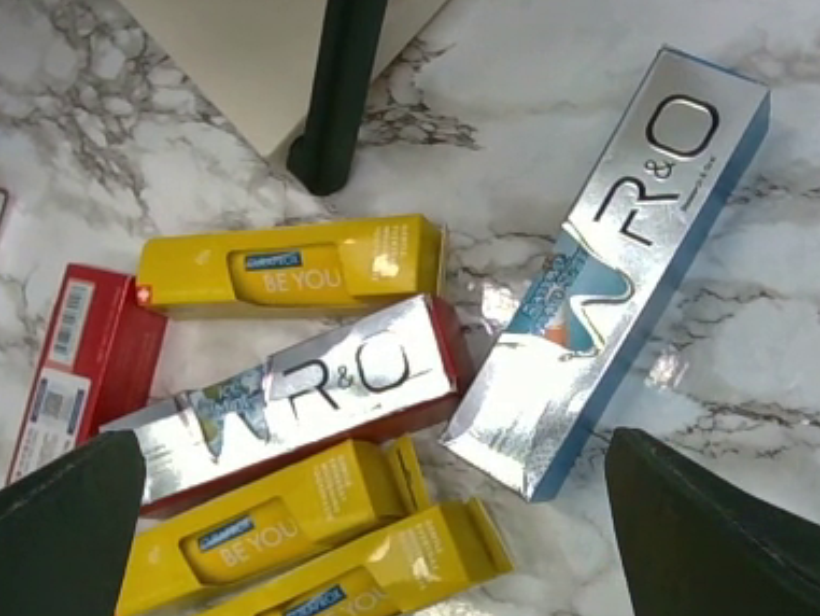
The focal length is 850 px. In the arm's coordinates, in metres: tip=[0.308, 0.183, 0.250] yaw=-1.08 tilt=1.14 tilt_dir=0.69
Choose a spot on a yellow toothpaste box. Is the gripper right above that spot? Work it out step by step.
Yellow toothpaste box: at (358, 485)
Where the gripper would land: (614, 496)
Error right in the image ≈ -0.105 m
Error up in the image ≈ 0.006 m
Image right, in the arm's axes = (cos(yaw), sin(yaw)) = (cos(-1.08), sin(-1.08)) = (0.471, -0.882)
Image up, in the arm's axes = (-sin(yaw), cos(yaw)) = (0.882, 0.471)
Move = error right × image right + error up × image up = -0.105 × (0.471, -0.882) + 0.006 × (0.882, 0.471) = (-0.044, 0.095) m
New position = tip + move = (0.308, 0.183) + (-0.044, 0.095) = (0.264, 0.278) m
Distance to move = √((-0.044)² + 0.095²) = 0.105 m
Lined up (within 0.02 m)? 0.105 ≥ 0.02, so no
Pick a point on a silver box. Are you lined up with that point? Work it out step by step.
Silver box: at (691, 130)
Where the gripper would land: (614, 496)
Error right in the image ≈ 0.048 m
Error up in the image ≈ 0.137 m
Image right, in the arm's axes = (cos(yaw), sin(yaw)) = (cos(-1.08), sin(-1.08)) = (0.471, -0.882)
Image up, in the arm's axes = (-sin(yaw), cos(yaw)) = (0.882, 0.471)
Move = error right × image right + error up × image up = 0.048 × (0.471, -0.882) + 0.137 × (0.882, 0.471) = (0.143, 0.022) m
New position = tip + move = (0.308, 0.183) + (0.143, 0.022) = (0.451, 0.205) m
Distance to move = √(0.143² + 0.022²) = 0.145 m
Lined up (within 0.02 m)? 0.145 ≥ 0.02, so no
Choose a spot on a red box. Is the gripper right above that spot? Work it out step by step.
Red box: at (104, 343)
Where the gripper would land: (614, 496)
Error right in the image ≈ -0.245 m
Error up in the image ≈ 0.082 m
Image right, in the arm's axes = (cos(yaw), sin(yaw)) = (cos(-1.08), sin(-1.08)) = (0.471, -0.882)
Image up, in the arm's axes = (-sin(yaw), cos(yaw)) = (0.882, 0.471)
Move = error right × image right + error up × image up = -0.245 × (0.471, -0.882) + 0.082 × (0.882, 0.471) = (-0.043, 0.255) m
New position = tip + move = (0.308, 0.183) + (-0.043, 0.255) = (0.265, 0.438) m
Distance to move = √((-0.043)² + 0.255²) = 0.259 m
Lined up (within 0.02 m)? 0.259 ≥ 0.02, so no
